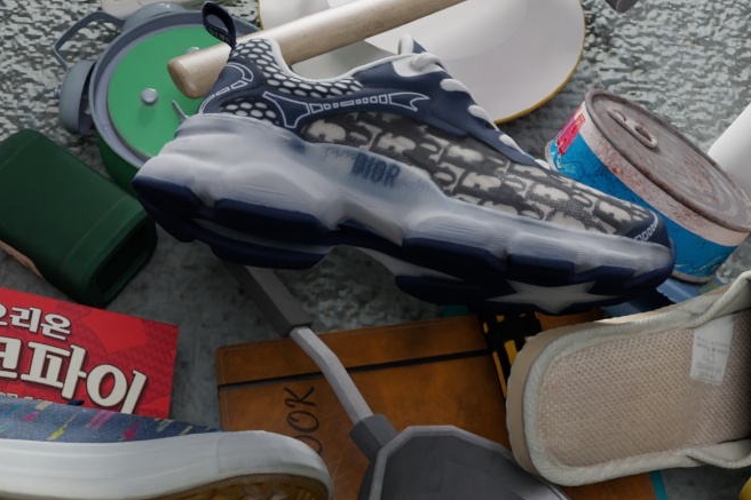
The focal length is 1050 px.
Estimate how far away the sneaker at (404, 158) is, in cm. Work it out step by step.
Edges: (143, 165), (671, 274)
Real span across the line of sight ≈ 27.6 cm
Span in the image = sqrt((671 - 143)^2 + (274 - 165)^2) = 539 px
Distance from the camera = focal length * real span / span in the image = 1050 * 27.6 / 539 = 53.8 cm
